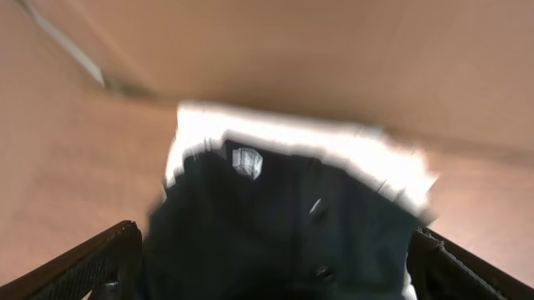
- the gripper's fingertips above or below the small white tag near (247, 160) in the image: Below.
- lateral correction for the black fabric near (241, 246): Left.
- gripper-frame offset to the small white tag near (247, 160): Left: 2.5 cm, down: 7.1 cm, forward: 16.0 cm.
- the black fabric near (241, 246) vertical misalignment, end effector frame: Down: 9.8 cm.
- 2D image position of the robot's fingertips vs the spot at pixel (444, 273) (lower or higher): Higher.
